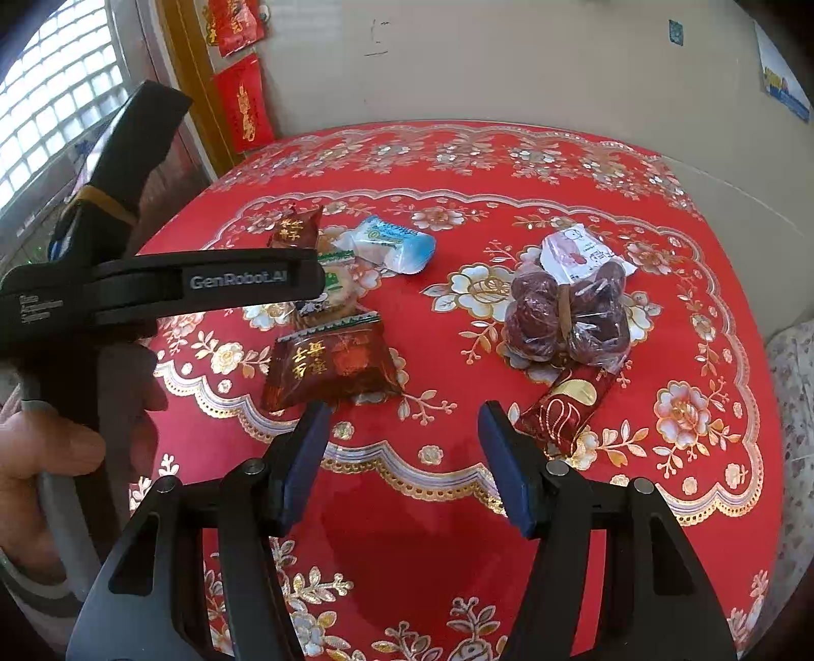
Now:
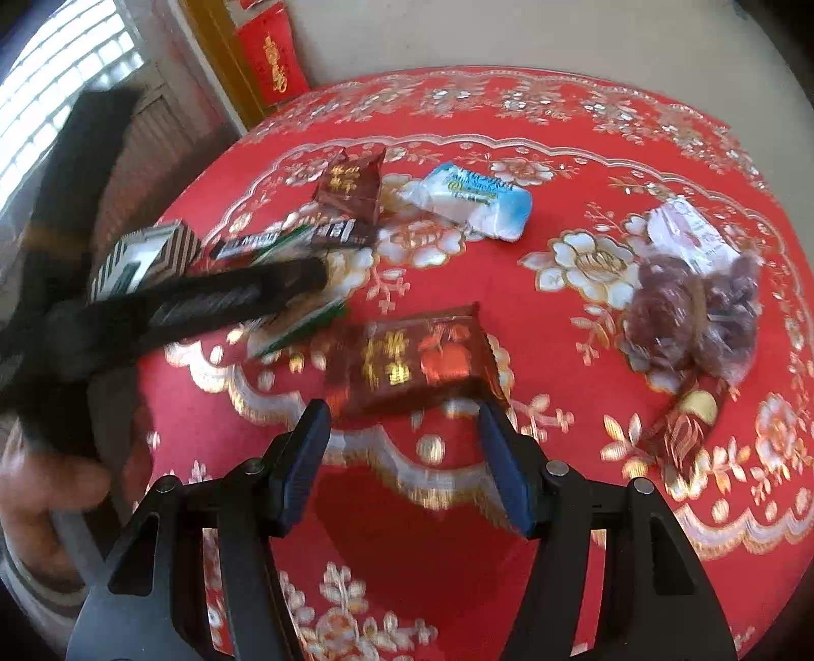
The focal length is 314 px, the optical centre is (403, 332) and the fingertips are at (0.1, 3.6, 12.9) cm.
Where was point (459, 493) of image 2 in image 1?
[364, 464]
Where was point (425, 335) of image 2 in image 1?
[337, 342]
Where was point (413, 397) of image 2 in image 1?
[327, 389]
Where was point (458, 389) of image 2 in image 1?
[363, 384]
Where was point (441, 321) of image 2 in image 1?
[350, 332]
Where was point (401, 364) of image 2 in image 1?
[319, 364]
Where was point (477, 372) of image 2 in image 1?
[374, 365]
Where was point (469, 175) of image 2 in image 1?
[385, 225]
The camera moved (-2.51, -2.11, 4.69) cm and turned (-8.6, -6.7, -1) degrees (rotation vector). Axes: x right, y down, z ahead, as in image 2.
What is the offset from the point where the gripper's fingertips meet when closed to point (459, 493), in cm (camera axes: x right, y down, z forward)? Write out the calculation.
Match in image 1: (364, 464)
Lens distortion: too large to triangulate
Depth by eye ≈ 11.3 cm
Right of the camera ≈ 2.2 cm
Down from the camera ≈ 6.5 cm
From the fingertips = (right, down, depth) − fingertips = (2.2, 6.5, 11.3) − (0.1, 3.6, 12.9) = (2.1, 2.9, -1.6) cm
Between the fingers? no
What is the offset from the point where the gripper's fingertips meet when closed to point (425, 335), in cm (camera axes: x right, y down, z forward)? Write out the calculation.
Match in image 1: (337, 342)
Lens distortion: small
With the camera's turn undone = (337, 342) rotated by (8.6, 6.7, 1) degrees = (375, 294)
Shift in x = 375 − 425 = -50 px
Pixels from centre = 375 − 403 = -28 px
Depth = (focal length × move right − pixels from centre × move ahead) / shift = (314 × (-2.51) − (-28) × 4.69) / (-50) = (-788.14 − (-131.32)) / (-50) = -656.82 / (-50) = 13.1 cm
Right of the camera = (x − centre x) × depth / focal length = (425 − 403) × 13.1 / 314 = 0.9 cm
Down from the camera = (y − centre y) × depth / focal length = (335 − 332) × 13.1 / 314 = 0.1 cm
From the fingertips = (right, down, depth) − fingertips = (0.9, 0.1, 13.1) − (0.1, 3.6, 12.9) = (0.8, -3.5, 0.2) cm
Between the fingers? no
